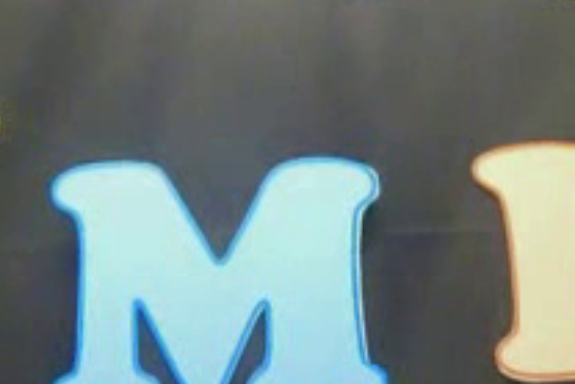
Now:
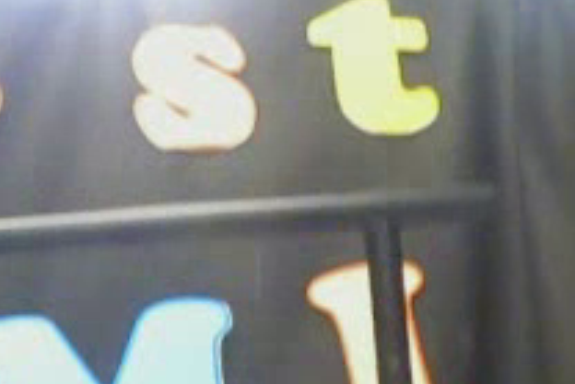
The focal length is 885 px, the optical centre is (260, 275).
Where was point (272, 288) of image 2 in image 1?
[430, 158]
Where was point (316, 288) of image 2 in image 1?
[483, 164]
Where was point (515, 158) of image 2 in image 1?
out of view
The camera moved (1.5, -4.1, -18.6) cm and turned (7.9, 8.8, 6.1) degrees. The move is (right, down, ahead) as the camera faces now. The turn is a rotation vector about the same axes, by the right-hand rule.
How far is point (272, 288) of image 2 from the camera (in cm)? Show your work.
Match in image 1: (430, 158)
Lens distortion: too large to triangulate
Depth by eye ~ 116.9 cm
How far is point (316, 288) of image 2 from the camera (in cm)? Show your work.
Match in image 1: (483, 164)
Lens distortion: too large to triangulate
Depth by eye ~ 117.8 cm
